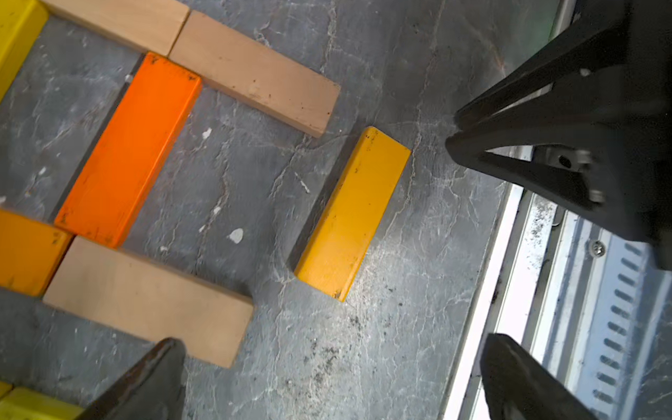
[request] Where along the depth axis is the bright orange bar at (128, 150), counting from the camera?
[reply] 17.0 cm
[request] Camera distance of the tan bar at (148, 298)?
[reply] 17.3 cm
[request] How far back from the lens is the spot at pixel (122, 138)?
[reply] 17.0 cm
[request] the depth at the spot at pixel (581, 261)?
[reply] 25.2 cm
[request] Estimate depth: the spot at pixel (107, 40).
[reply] 18.0 cm
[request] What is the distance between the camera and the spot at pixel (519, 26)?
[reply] 24.9 cm
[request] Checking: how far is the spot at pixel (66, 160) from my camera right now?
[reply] 17.6 cm
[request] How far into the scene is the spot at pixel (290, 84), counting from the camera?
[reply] 19.1 cm
